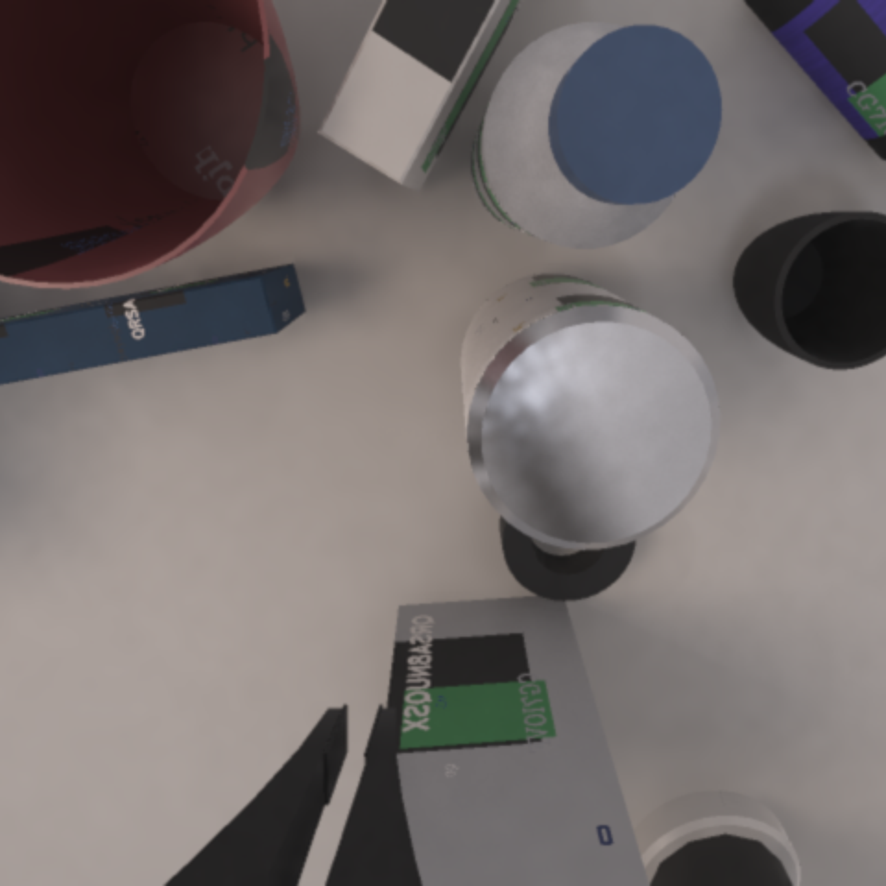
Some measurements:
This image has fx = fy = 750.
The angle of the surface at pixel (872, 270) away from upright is 6 degrees.
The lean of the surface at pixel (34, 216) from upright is 7 degrees.
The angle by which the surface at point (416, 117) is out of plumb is 90 degrees.
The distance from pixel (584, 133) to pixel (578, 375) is 0.081 m.
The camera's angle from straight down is 18 degrees.
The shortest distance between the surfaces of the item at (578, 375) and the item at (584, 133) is 0.016 m.
